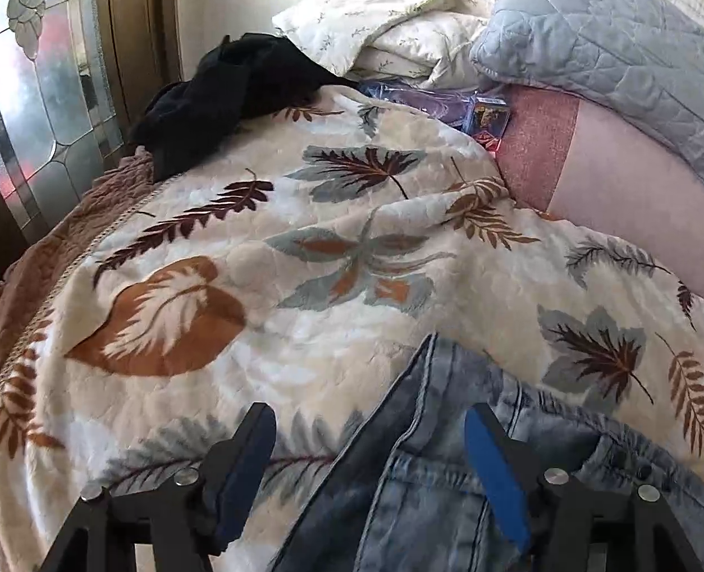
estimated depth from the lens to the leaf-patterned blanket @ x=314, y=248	303 mm
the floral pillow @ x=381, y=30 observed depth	385 mm
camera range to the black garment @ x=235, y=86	406 mm
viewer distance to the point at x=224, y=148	424 mm
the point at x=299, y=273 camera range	285 mm
